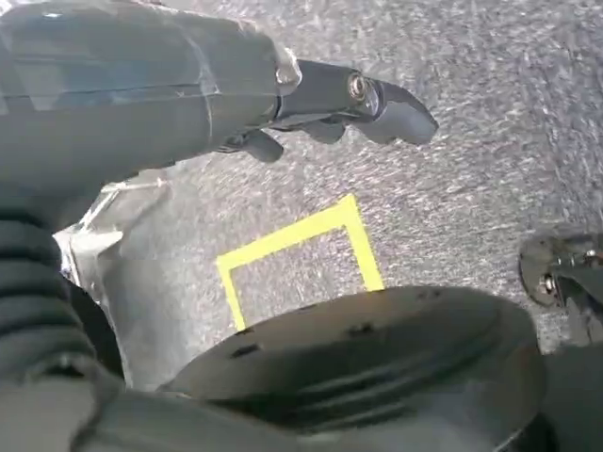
Question: depth of the spot at pixel (483, 201)
In cm, please. Round it. Don't use digits.
Answer: Fifty-five centimetres

Question: Between the spot at pixel (207, 294) and the spot at pixel (264, 223), which is nearer the lens?
Answer: The spot at pixel (264, 223)

Question: From the spot at pixel (573, 257), how far is the spot at pixel (476, 141)? In cm, please. Round it. Don't use digits.
Answer: Twenty centimetres

Question: Which one is closer up, the spot at pixel (476, 141) or the spot at pixel (202, 289)?
Answer: The spot at pixel (476, 141)

